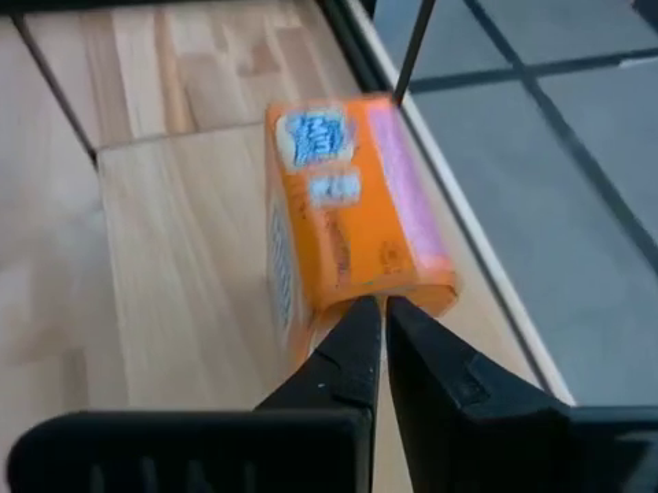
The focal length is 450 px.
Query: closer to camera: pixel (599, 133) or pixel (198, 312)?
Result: pixel (198, 312)
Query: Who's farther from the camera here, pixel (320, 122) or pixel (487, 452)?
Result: pixel (320, 122)
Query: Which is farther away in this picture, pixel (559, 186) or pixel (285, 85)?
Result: pixel (559, 186)
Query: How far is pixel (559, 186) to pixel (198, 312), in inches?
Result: 56.5
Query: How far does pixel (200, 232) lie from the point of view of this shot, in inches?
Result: 9.9
